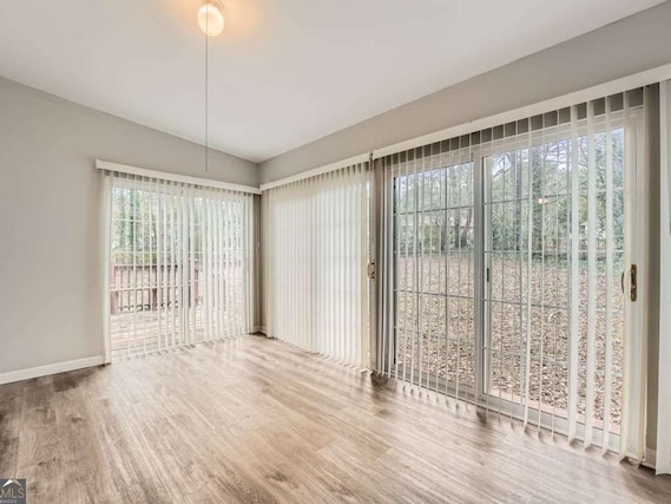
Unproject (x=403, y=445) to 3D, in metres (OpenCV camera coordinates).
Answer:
(0.46, 1.30, 2.15)

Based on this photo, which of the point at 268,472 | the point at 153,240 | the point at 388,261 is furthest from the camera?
the point at 153,240

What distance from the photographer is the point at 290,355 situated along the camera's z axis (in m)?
4.00

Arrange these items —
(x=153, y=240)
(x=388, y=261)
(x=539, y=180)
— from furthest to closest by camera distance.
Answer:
(x=153, y=240) > (x=388, y=261) > (x=539, y=180)

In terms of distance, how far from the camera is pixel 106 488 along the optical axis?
1.73 metres

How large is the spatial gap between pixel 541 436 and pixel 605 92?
2280mm

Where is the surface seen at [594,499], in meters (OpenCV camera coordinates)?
(1.34, 1.29, 1.69)

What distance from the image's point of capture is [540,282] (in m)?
2.31

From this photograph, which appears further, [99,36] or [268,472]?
[99,36]

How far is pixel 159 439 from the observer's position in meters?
2.18

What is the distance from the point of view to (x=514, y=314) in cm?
246

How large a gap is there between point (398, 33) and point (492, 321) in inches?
89.4

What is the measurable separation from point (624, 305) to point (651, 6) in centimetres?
177

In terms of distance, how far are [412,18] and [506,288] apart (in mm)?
2031

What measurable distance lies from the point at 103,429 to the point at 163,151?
3279 mm

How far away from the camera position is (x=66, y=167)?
3467 mm

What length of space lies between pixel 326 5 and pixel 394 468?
2935 mm

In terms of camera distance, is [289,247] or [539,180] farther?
[289,247]

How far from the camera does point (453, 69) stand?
2.57 m

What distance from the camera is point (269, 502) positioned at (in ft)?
5.42

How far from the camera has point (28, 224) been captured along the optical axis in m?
3.22

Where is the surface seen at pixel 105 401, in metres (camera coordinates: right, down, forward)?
(-2.01, 1.30, 2.73)

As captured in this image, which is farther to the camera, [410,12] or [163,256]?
[163,256]
